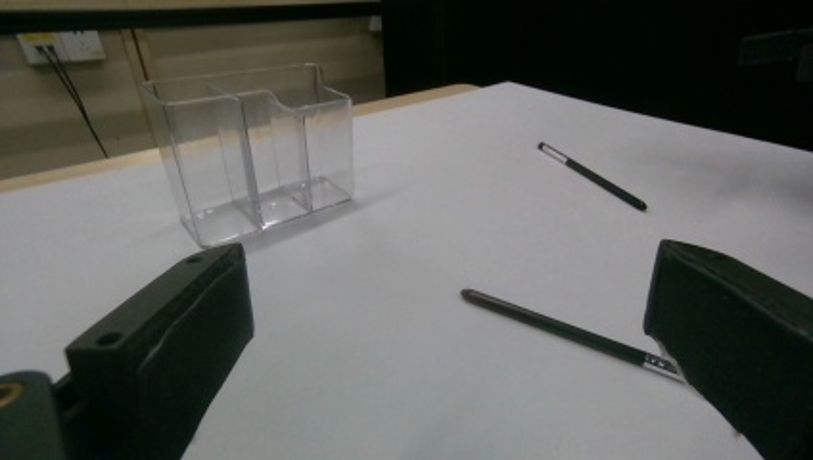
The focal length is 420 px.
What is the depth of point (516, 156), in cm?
44.7
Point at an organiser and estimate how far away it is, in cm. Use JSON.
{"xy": [252, 129], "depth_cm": 26.7}
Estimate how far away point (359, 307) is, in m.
0.243
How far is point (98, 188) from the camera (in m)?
0.355
